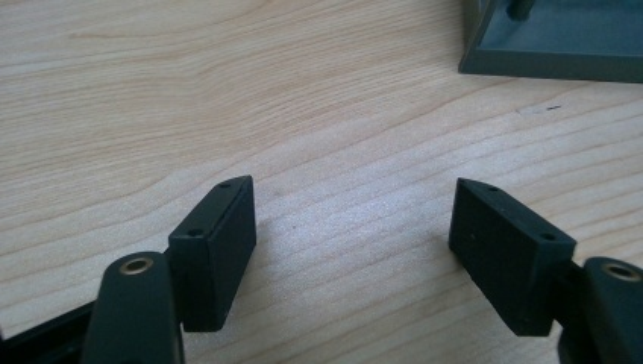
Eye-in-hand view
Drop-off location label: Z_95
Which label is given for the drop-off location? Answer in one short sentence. The drop-off location label is Z_95.
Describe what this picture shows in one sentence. Two dark gripper fingers are held apart over a light wood-grain surface, with part of a dark, bluish-grey tray-like object in the top right corner.
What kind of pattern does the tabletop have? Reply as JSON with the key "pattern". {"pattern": "wood grain"}
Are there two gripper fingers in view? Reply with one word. Yes
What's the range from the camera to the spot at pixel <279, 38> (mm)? 157 millimetres
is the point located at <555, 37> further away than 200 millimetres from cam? nope
